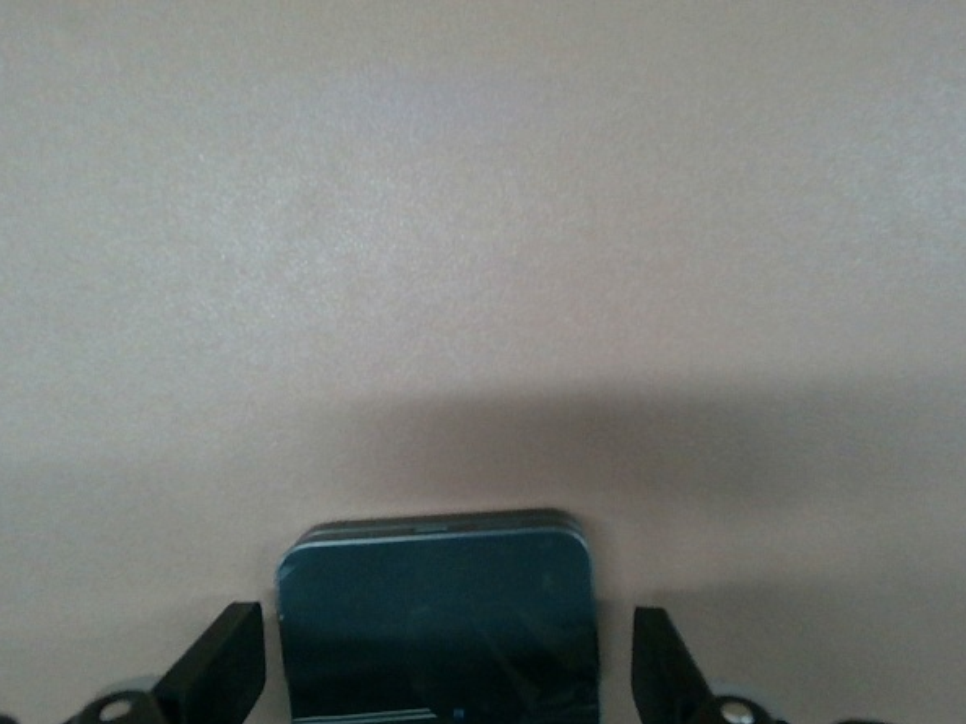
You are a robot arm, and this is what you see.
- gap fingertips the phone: 2.0 centimetres.
